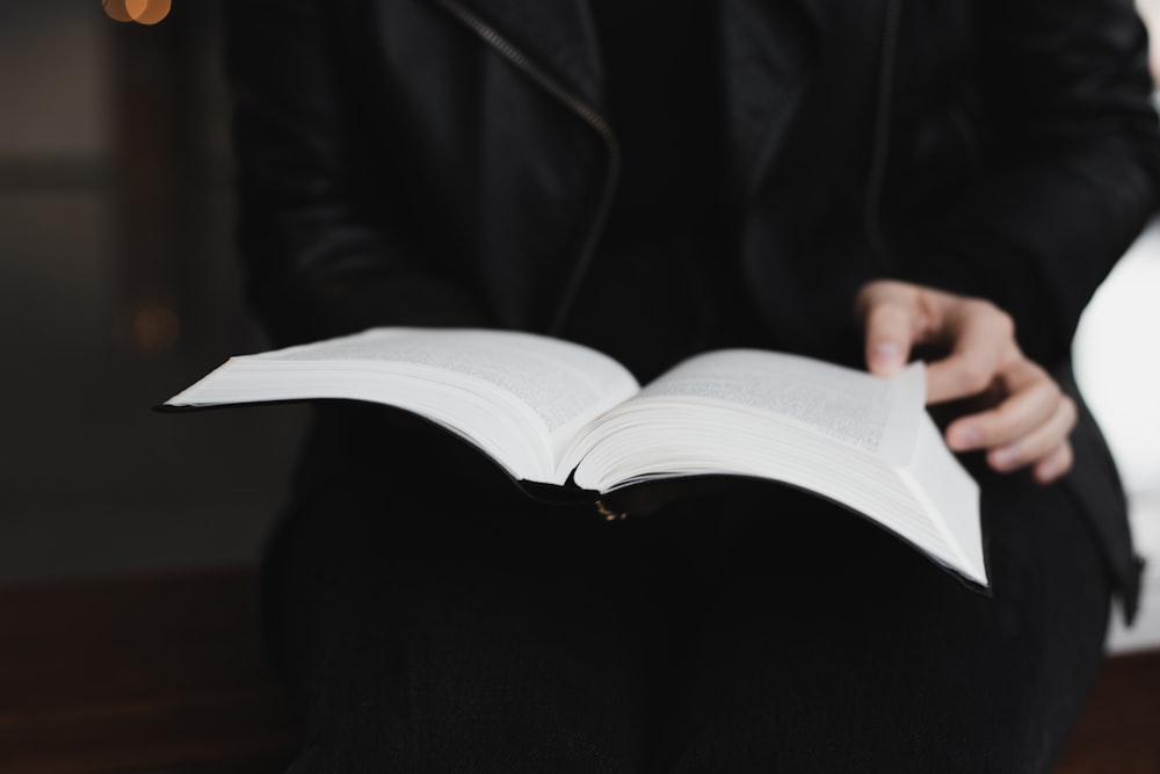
Operator: Work out how far the open book at [652, 421] is from the camera's viewpoint. A rough figure will do.
Robot: ~22 in
Operator: The open book at [652, 421], length end to end? A rough figure will do.
Robot: ~10 in
